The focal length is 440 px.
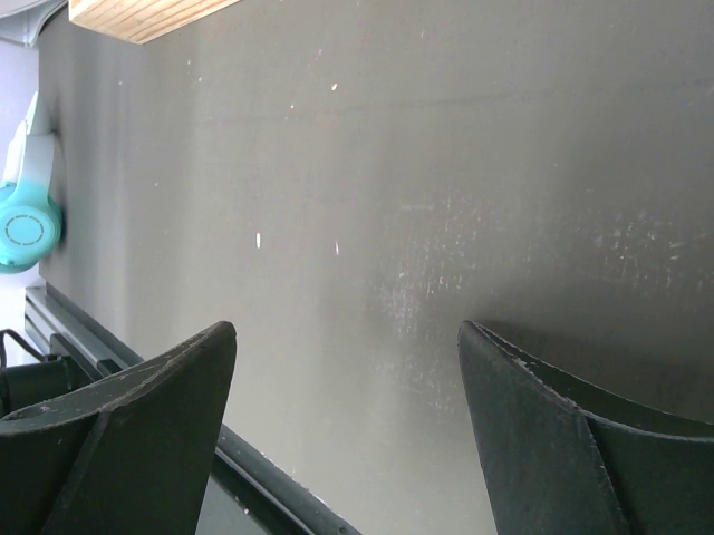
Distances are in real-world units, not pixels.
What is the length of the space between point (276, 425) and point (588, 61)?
0.21 meters

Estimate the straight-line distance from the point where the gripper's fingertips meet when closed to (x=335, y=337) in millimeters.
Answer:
51

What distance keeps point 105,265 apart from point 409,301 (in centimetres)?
36.0

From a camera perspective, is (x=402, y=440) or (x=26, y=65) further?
(x=26, y=65)

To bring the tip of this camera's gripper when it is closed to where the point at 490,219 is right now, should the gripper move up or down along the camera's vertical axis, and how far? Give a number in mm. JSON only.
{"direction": "up", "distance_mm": 38}

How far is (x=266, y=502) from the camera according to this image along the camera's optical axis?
0.25m

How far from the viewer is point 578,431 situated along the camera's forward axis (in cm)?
7.2

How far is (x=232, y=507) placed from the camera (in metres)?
0.26

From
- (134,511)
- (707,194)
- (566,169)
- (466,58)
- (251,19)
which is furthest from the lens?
(251,19)

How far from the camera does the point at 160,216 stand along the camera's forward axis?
327 millimetres

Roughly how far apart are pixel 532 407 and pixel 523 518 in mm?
26

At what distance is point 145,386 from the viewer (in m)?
0.09

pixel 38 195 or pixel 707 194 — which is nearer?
pixel 707 194

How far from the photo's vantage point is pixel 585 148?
0.12 m

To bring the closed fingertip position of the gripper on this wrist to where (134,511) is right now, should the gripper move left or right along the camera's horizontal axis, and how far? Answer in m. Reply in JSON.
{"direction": "left", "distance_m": 0.038}

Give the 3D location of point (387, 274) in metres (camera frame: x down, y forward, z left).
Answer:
(0.001, 0.177, -0.012)

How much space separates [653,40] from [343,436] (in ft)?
0.59

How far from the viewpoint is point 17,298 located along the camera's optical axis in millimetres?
683

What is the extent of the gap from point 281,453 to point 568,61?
214 millimetres

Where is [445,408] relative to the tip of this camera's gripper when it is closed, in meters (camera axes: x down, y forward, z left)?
(0.030, 0.010, -0.036)

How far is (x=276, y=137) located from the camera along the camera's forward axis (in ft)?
0.74

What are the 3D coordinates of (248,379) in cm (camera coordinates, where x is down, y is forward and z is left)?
(6.2, 25.0, 6.2)

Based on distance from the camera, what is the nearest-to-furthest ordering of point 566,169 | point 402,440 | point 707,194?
1. point 707,194
2. point 566,169
3. point 402,440

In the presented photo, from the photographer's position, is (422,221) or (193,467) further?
(422,221)

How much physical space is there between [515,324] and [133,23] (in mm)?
317

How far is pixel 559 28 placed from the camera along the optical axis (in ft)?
0.42

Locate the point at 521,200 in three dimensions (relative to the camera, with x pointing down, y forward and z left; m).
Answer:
(-0.023, 0.138, -0.052)
